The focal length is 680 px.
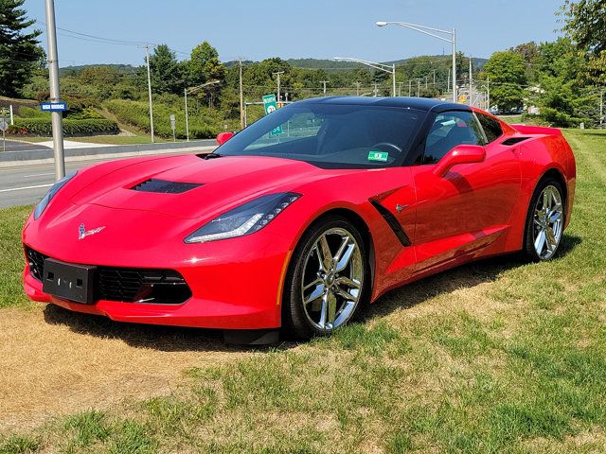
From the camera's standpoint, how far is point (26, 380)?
327 cm

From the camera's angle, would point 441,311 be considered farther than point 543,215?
No

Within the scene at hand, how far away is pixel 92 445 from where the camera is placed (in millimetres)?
2580

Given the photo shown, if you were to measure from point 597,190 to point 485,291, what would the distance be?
7.57 m

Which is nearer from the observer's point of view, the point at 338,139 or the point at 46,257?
the point at 46,257

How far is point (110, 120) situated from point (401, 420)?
218 feet

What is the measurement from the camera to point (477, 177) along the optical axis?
5.02 m

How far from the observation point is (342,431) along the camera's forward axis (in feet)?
8.98

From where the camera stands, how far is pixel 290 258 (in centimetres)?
357

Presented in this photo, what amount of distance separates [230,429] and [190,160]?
7.77ft

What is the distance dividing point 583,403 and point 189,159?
293 centimetres

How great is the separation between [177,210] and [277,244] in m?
0.59

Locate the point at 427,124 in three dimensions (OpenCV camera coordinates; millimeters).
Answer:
(882, -728, 4828)

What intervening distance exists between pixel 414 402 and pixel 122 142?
57.7 meters

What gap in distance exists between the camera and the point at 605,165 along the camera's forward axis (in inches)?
715

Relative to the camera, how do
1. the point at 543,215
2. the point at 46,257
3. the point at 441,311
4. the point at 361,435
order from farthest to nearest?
the point at 543,215 → the point at 441,311 → the point at 46,257 → the point at 361,435

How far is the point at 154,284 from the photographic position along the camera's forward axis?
347cm

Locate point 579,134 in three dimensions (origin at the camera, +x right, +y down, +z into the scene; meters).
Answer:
(15.45, -5.15, 38.03)

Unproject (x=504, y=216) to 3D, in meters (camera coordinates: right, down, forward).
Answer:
(1.60, -0.09, 5.41)

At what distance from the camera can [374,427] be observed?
2.79m

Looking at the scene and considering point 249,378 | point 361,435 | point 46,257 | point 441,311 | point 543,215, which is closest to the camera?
point 361,435

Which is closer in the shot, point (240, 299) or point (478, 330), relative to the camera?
point (240, 299)

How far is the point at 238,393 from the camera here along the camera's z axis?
305 cm
